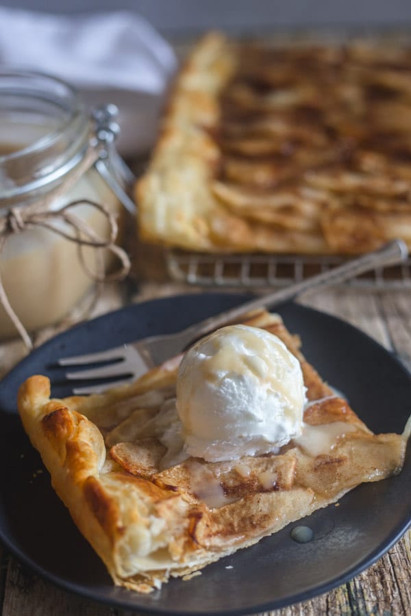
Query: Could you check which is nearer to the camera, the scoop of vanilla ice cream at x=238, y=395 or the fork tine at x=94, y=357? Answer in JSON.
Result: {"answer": "scoop of vanilla ice cream"}
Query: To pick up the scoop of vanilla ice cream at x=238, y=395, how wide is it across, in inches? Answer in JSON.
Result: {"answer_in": 2.0}
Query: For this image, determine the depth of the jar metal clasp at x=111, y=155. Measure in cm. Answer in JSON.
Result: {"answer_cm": 57.4}
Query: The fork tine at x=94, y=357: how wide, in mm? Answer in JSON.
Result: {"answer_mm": 4}
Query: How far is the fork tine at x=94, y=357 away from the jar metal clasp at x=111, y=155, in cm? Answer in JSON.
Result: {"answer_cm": 14.0}
